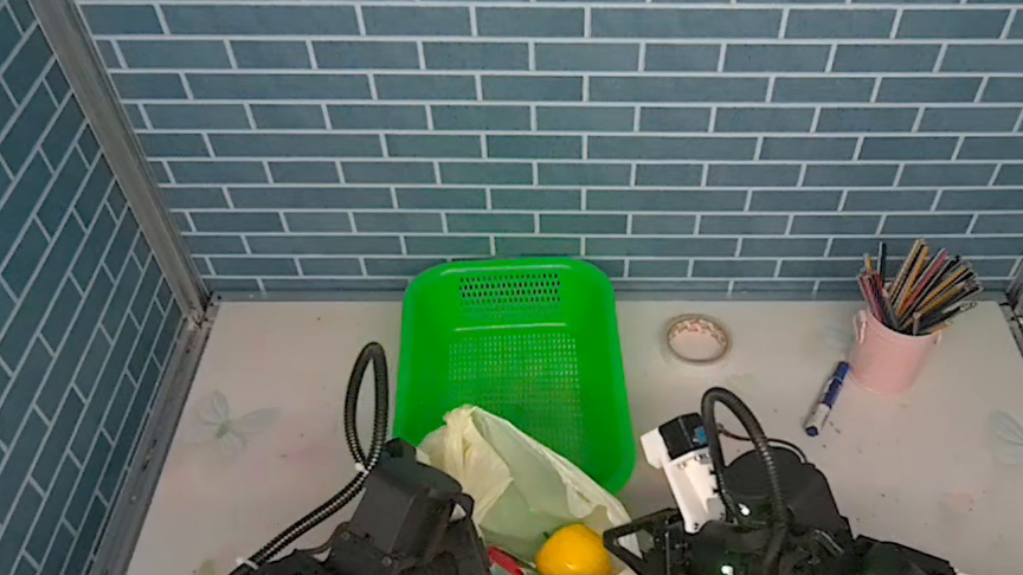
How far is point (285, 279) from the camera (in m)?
1.254
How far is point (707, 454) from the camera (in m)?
0.693
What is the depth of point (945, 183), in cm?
112.9
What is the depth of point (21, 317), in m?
0.874
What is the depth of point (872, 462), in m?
1.082
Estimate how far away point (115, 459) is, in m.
1.075
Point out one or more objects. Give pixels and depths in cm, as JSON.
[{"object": "tape roll", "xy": [696, 341], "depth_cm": 118.1}, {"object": "coloured pencils bunch", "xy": [927, 288], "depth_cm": 106.3}, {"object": "pink pencil cup", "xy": [887, 363], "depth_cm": 109.9}]
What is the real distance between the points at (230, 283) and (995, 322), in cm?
109.1
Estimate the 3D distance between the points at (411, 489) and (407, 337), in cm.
49.9
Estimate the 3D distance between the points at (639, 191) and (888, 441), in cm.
44.7
